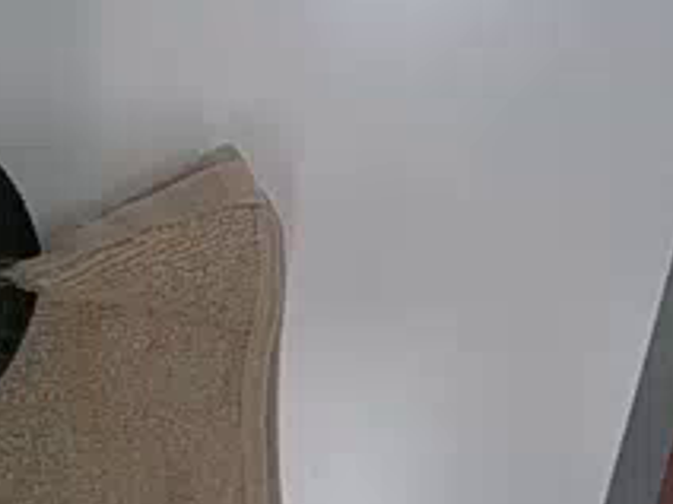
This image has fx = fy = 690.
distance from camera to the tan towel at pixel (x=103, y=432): 22 centimeters
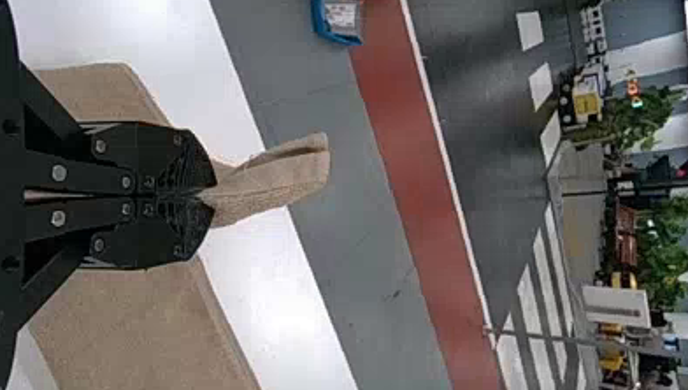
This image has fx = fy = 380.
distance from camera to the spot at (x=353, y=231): 203 centimeters
